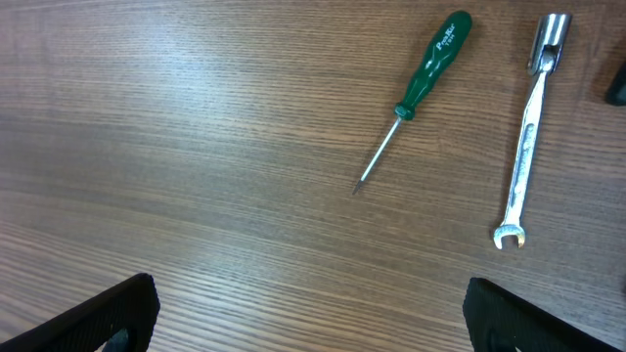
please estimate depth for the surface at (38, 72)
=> 30.6 cm
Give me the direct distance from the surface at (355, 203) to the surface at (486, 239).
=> 9.4 cm
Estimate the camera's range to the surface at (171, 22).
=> 26.2 cm
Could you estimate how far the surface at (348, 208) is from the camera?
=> 24.4 cm
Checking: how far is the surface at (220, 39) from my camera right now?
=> 25.3 cm
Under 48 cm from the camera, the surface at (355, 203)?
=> yes
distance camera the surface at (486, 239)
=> 22.1 cm
